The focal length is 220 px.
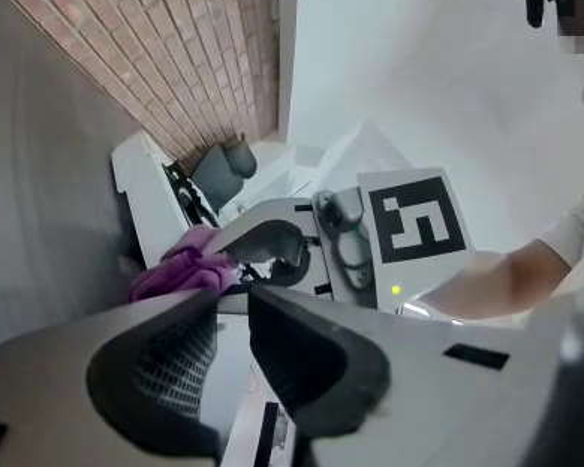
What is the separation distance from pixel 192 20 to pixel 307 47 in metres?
0.49

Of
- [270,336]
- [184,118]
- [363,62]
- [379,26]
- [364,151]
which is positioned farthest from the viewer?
[364,151]

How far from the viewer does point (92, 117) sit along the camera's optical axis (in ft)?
0.98

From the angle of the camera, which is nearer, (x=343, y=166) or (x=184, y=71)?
(x=184, y=71)

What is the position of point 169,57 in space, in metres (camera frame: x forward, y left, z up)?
(0.502, 0.364, 0.552)

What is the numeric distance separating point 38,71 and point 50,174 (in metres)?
0.24

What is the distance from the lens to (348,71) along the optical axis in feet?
3.94

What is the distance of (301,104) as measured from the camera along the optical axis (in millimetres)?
1172

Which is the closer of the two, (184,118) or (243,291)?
(243,291)

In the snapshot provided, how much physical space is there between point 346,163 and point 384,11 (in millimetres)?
3378

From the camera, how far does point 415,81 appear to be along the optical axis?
1805 mm

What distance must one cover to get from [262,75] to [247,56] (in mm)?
186

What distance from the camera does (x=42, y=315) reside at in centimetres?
10.0

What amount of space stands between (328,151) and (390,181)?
1.65m

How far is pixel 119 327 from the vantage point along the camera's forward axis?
0.208ft

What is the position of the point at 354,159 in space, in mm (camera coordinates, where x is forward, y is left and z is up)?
(3961, -1142, 1265)

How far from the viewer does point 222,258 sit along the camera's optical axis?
17.3 cm

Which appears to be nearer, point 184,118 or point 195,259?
point 195,259

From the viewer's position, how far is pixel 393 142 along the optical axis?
5.689 ft

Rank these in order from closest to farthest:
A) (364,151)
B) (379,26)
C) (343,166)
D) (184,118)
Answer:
(184,118), (379,26), (364,151), (343,166)

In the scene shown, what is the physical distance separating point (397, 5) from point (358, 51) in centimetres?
36.8

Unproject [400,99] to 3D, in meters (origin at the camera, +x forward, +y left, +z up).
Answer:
(1.773, -1.021, 1.103)

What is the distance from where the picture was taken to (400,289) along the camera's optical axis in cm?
13.6
